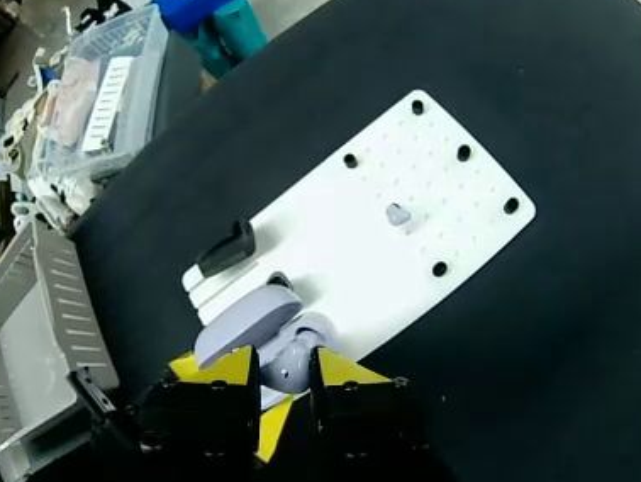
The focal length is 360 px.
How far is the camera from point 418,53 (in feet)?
1.06

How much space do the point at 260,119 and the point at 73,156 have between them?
61.2cm

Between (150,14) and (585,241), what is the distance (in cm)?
79.8

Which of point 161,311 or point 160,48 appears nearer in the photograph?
point 161,311

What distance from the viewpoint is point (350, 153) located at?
303mm

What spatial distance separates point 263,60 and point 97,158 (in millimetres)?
343

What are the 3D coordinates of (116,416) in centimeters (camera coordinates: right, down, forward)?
(-10.4, 9.5, 14.9)

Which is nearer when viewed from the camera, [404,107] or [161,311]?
[404,107]

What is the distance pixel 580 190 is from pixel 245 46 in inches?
50.25

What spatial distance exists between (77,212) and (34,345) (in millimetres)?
425

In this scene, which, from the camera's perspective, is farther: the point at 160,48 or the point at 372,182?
the point at 160,48

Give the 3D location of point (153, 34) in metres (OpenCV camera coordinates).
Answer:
(-0.320, -0.401, 0.557)

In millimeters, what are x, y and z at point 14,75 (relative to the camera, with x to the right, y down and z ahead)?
(-3019, -1604, 2286)

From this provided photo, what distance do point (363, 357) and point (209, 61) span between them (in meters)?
1.32

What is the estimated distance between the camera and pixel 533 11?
0.964 ft

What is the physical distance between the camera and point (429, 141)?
29.7 cm

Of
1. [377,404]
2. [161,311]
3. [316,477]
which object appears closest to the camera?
[377,404]

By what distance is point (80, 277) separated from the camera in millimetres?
391

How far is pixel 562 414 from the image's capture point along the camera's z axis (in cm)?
22.8

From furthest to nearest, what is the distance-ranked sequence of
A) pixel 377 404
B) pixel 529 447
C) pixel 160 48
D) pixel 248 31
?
pixel 248 31, pixel 160 48, pixel 529 447, pixel 377 404

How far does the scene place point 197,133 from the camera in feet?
1.25

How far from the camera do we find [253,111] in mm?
364

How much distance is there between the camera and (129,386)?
343 millimetres
